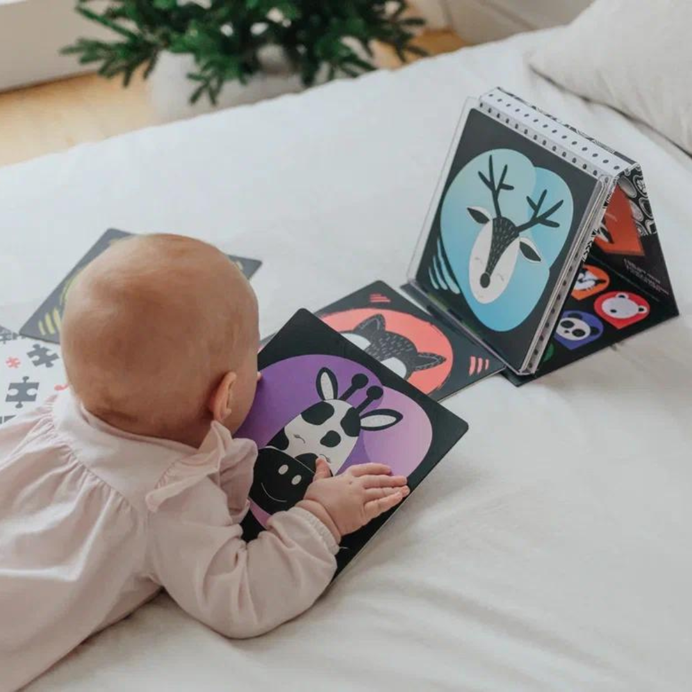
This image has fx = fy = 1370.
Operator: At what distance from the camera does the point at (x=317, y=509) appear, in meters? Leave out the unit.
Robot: 0.872
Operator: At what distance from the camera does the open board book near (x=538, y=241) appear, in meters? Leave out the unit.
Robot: 1.001
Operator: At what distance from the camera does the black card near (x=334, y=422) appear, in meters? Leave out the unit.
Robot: 0.955
